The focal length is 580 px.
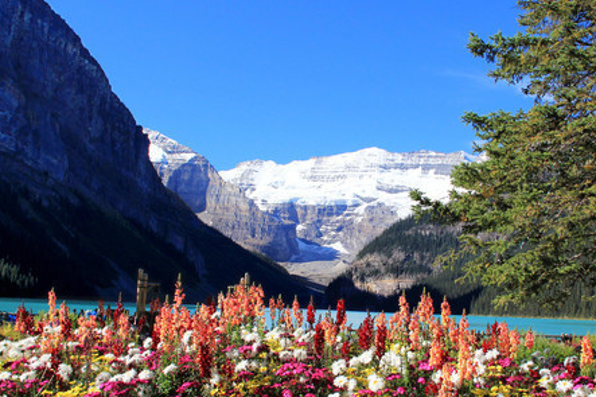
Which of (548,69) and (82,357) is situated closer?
(82,357)

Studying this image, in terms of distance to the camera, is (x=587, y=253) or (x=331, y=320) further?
(x=587, y=253)

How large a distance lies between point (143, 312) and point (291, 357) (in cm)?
738

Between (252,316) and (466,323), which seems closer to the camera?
(466,323)

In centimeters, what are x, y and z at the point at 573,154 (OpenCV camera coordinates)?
(526, -84, 1089)

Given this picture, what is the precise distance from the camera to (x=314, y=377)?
6578mm

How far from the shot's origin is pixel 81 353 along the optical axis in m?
8.08

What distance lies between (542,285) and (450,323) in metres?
4.04

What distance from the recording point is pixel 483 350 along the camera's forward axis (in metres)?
8.50

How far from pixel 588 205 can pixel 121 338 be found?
26.8ft

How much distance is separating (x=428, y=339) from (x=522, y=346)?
665 centimetres

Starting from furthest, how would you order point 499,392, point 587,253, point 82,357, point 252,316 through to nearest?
point 587,253 > point 252,316 > point 82,357 > point 499,392

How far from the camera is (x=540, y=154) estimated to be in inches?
424

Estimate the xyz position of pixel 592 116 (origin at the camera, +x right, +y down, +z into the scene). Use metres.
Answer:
(5.17, -1.44, 10.04)

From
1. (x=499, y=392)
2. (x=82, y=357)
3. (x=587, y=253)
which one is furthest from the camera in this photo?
(x=587, y=253)

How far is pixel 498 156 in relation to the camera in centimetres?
1335

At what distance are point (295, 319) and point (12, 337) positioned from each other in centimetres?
1089

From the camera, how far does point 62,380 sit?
697cm

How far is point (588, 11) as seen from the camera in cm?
1164

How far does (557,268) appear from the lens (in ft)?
35.5

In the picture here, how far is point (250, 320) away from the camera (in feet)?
30.7

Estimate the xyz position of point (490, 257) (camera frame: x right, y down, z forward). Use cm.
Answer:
(414, 128, 1228)

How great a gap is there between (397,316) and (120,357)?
4.31 meters
